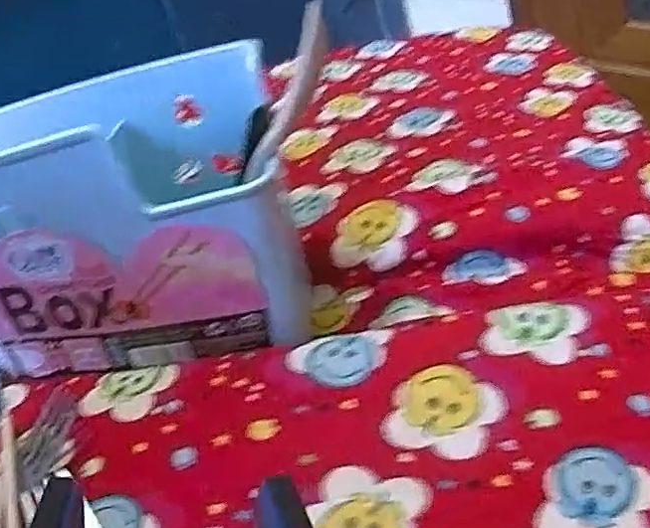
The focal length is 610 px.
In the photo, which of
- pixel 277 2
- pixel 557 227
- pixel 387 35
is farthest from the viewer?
pixel 387 35

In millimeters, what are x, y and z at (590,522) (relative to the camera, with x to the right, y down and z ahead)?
(81, 70, 155)

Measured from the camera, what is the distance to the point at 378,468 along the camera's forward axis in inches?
7.28

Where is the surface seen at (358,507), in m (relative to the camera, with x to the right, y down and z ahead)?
(0.013, 0.072, 0.175)

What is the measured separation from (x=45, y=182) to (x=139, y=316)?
0.221 feet

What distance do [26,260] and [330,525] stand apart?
0.149m

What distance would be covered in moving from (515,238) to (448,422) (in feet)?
0.367

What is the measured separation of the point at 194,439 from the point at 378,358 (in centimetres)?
7.3

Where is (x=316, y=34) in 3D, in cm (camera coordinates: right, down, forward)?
(0.0, -7.6, 19.3)

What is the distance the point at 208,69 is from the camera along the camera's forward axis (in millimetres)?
237

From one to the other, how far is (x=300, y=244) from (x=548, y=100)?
0.686ft

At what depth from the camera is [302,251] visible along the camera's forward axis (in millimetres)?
279

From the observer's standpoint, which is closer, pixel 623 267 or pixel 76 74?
pixel 623 267

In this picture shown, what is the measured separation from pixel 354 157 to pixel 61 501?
27.5cm

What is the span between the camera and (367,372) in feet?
0.714

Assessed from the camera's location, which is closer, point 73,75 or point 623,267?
point 623,267

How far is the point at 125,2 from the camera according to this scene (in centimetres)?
84.3

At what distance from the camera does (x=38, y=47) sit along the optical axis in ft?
2.428

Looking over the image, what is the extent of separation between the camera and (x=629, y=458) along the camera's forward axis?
16.8cm

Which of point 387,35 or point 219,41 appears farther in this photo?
point 387,35

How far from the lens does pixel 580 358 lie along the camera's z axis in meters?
0.203

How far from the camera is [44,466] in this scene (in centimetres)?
20.4

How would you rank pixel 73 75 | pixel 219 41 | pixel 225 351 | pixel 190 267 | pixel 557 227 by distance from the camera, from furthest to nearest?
pixel 219 41
pixel 73 75
pixel 557 227
pixel 225 351
pixel 190 267
